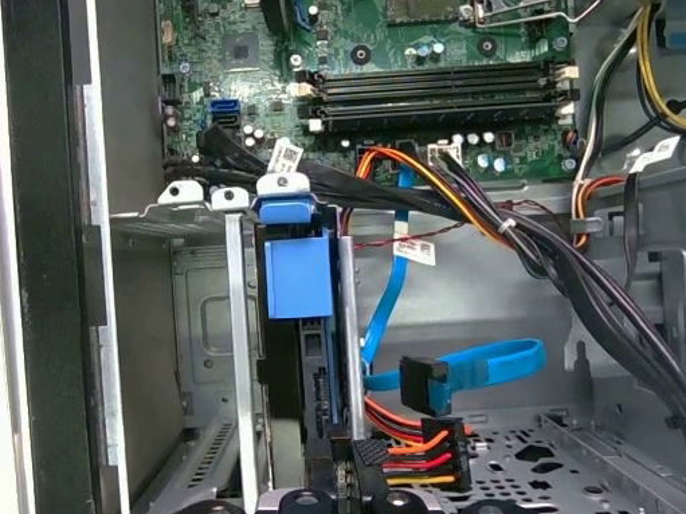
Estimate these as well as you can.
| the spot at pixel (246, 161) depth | 254mm |
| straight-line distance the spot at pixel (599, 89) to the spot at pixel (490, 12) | 78mm |
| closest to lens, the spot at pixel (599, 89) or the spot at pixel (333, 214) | The spot at pixel (333, 214) |
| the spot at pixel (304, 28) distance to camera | 308mm |
